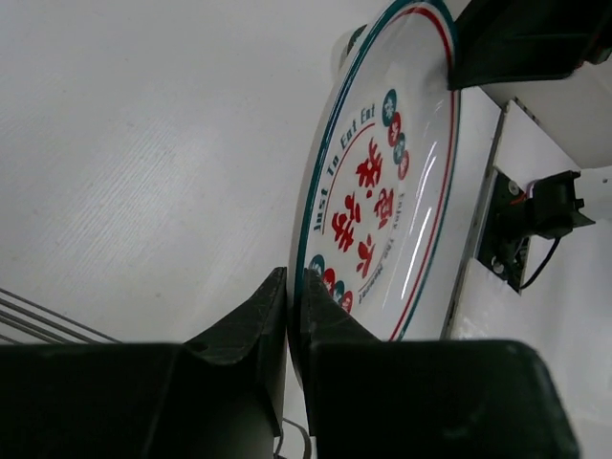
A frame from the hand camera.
> Give me the depth of the surface at (207, 228).
411 mm
> How far off is the surface at (214, 100) from whoever took this picture?
449 mm
> Between the surface at (84, 155) and the surface at (469, 308), what's the distance?
546 mm
> Give the 3D distance separating the surface at (231, 48) and the surface at (207, 228).
242 mm
> checking depth order, the surface at (469, 308) or the surface at (318, 362) nearer the camera?
the surface at (318, 362)
